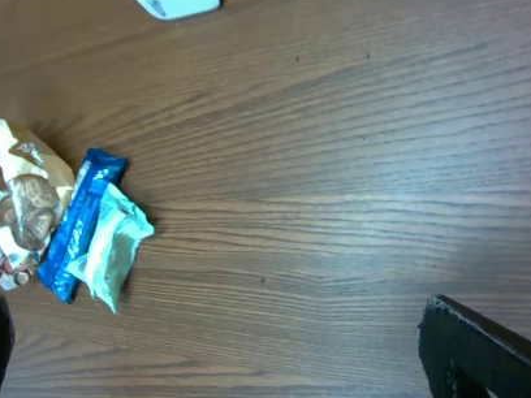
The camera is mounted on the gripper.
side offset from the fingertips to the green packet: 4.8 inches to the left
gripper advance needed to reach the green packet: 11.3 inches
